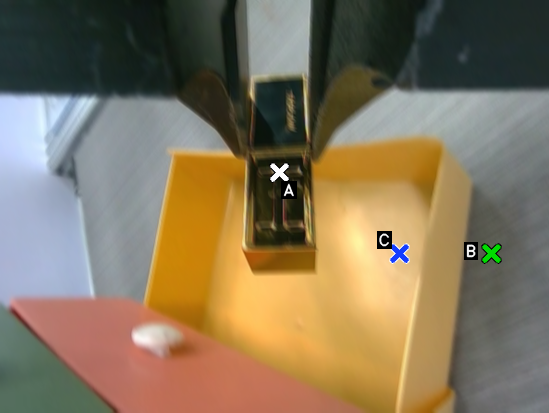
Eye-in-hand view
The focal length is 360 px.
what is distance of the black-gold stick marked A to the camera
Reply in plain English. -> The camera is separated from the black-gold stick marked A by 126 mm.
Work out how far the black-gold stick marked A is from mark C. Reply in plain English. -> Going straight from the black-gold stick marked A to mark C covers 114 mm.
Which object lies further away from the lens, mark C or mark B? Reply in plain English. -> Out of mark C and mark B, the one further from the camera is mark C.
